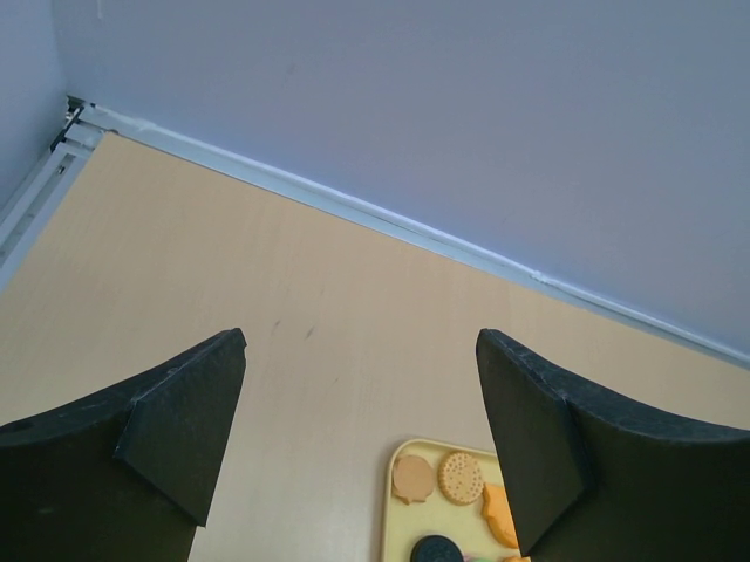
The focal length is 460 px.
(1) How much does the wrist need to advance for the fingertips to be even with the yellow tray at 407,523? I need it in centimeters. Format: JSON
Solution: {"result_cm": 1.1}
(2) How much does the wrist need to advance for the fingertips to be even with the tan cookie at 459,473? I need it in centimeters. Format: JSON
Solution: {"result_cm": 5.7}
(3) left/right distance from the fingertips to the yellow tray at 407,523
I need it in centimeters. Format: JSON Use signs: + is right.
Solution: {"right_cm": 3.2}
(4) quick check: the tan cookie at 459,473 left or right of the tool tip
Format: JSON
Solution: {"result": "right"}
